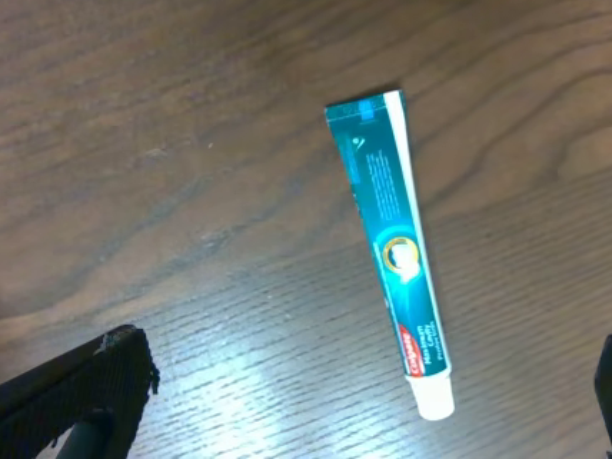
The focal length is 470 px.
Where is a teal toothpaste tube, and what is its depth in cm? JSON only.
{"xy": [366, 122], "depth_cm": 19.8}
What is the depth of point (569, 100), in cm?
21.2
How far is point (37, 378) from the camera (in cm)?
6.9
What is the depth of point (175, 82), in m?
0.196
